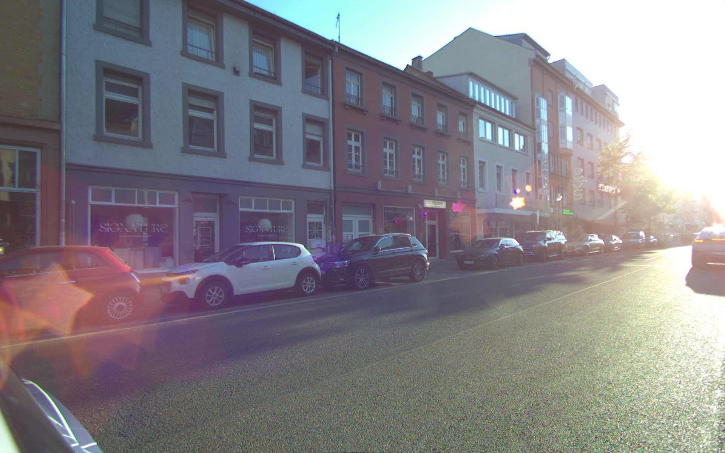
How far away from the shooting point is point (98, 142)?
34.7 feet

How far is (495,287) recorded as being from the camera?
10.7 m

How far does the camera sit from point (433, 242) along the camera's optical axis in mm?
22727

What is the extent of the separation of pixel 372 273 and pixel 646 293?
22.8ft

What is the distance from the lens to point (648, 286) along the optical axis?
10093mm

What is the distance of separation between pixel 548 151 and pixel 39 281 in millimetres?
35242

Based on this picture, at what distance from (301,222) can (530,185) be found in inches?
900

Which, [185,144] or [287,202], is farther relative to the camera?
[287,202]

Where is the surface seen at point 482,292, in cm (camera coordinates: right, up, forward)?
(322, -169, 970)

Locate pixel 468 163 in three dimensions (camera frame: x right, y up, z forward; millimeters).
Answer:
(7166, 3870, 24217)

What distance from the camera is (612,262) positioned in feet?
62.6

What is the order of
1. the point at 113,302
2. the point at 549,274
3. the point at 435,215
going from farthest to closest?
1. the point at 435,215
2. the point at 549,274
3. the point at 113,302

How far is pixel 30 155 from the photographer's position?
1190cm

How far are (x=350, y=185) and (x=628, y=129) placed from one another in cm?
3138

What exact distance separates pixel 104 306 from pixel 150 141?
6.16 metres

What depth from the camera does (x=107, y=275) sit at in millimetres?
7148

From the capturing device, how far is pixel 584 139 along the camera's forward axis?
40589mm

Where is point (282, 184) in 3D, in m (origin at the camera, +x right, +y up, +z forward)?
(-2.88, 1.52, 14.62)

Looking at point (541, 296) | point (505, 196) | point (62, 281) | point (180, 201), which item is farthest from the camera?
point (505, 196)

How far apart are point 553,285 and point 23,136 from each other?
14634mm

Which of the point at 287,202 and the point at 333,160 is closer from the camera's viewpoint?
the point at 287,202

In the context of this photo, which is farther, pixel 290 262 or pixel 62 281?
pixel 290 262

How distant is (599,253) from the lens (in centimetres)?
2783
